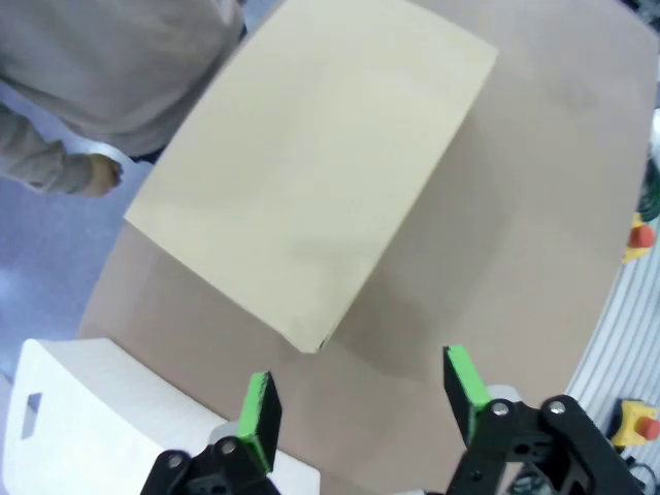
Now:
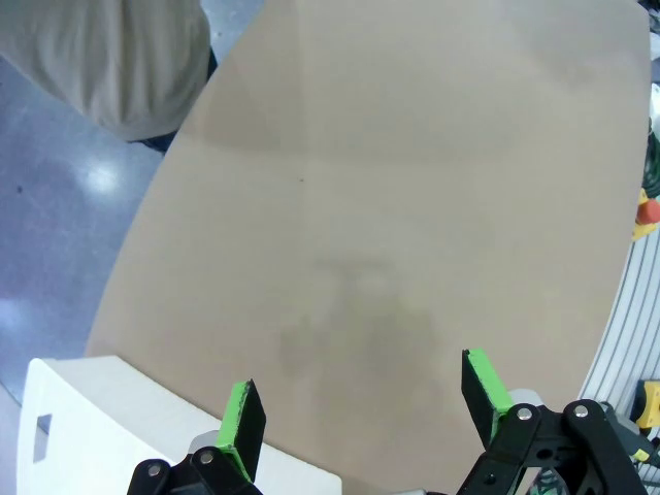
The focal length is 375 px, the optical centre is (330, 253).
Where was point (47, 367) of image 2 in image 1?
[42, 348]
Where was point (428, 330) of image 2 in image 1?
[415, 336]
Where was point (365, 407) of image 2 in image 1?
[349, 406]
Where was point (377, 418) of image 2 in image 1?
[360, 417]
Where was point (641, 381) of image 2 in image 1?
[619, 399]
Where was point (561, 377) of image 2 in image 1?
[541, 391]
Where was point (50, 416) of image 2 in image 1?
[40, 394]
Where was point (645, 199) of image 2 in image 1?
[639, 223]
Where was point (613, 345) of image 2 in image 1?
[594, 363]
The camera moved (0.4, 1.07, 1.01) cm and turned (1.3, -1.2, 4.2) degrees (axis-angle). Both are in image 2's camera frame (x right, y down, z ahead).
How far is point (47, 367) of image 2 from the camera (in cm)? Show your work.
In image 1: (42, 348)
Lens distortion: too large to triangulate
Estimated depth ≈ 28.1 cm
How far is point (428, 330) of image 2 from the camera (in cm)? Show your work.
In image 1: (415, 336)
Lens distortion: small
Corrected for the turn = (415, 336) rotated by (-1.3, 1.2, -4.2) degrees = (430, 339)
Shift in y = 339 - 330 = 9 px, too small to triangulate
Estimated depth ≈ 39.5 cm
